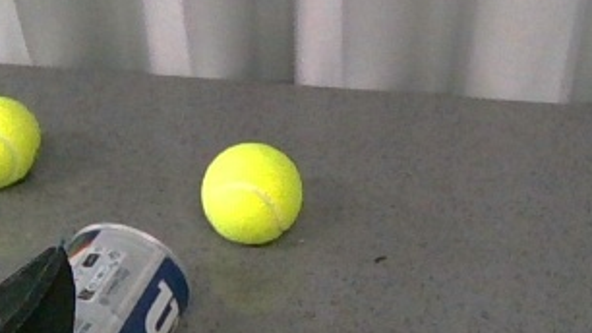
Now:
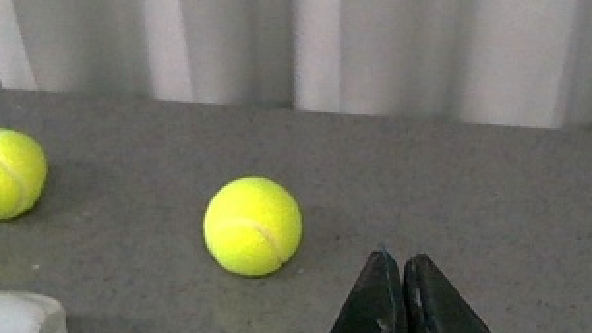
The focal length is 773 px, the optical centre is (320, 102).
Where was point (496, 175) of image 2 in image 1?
[501, 148]
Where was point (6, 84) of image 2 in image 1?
[0, 59]
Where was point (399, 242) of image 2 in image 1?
[403, 213]
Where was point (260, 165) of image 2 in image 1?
[259, 137]
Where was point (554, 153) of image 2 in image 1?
[561, 128]
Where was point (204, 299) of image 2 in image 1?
[201, 267]
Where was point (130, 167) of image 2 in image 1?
[126, 139]
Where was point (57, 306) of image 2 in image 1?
hidden
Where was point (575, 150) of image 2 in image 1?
[582, 124]
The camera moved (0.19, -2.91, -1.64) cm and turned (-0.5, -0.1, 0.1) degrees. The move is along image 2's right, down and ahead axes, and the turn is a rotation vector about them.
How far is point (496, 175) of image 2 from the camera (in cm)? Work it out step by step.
Same point in image 1: (501, 148)
Lens distortion: small
With the camera's turn undone = (501, 148) rotated by (0.5, 0.1, -0.1) degrees = (502, 141)
Parallax in y = 141 - 175 = -34 px
Pixels from centre = 141 - 102 = 39 px
Depth = (focal length · move down - pixels from centre · move ahead) / parallax = (773 · (-2.91) - 39 · (-1.64)) / (-34) = (-2249.43 - (-63.96)) / (-34) = -2185.47 / (-34) = 64.3 cm
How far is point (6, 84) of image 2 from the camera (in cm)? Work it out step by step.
Same point in image 1: (0, 59)
Lens distortion: small
With the camera's turn undone = (0, 59) rotated by (0.5, 0.1, -0.1) degrees = (1, 53)
Parallax in y = 53 - 84 = -31 px
Pixels from centre = 53 - 102 = -49 px
Depth = (focal length · move down - pixels from centre · move ahead) / parallax = (773 · (-2.91) - (-49) · (-1.64)) / (-31) = (-2249.43 - 80.36) / (-31) = -2329.79 / (-31) = 75.2 cm
